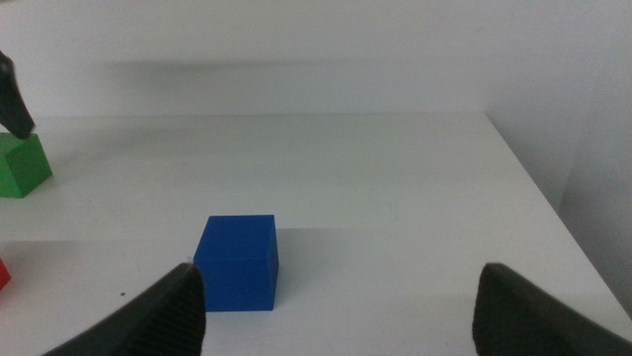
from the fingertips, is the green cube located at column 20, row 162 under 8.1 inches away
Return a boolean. False
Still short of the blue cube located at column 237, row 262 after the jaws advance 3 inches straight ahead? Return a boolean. True
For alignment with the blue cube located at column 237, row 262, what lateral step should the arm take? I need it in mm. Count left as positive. 57
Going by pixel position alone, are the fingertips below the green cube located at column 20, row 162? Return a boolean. True
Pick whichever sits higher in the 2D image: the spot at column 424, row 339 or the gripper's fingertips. The gripper's fingertips
